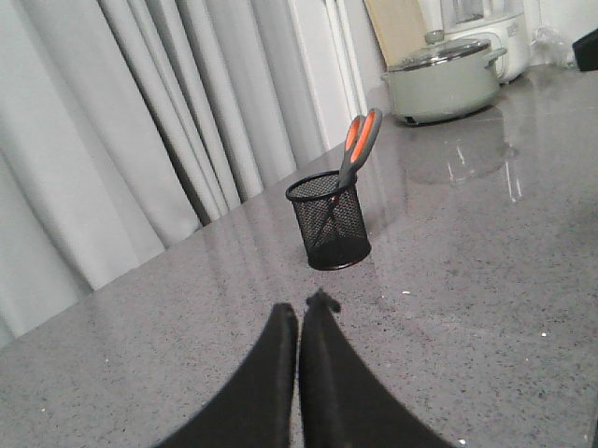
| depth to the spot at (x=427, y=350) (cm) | 37.8 |
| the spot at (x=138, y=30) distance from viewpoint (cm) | 73.8 |
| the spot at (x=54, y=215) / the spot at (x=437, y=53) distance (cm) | 84.3 |
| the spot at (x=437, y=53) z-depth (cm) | 104.4 |
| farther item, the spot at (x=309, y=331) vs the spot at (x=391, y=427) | spot at (x=309, y=331) |
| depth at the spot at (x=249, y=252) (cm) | 66.5 |
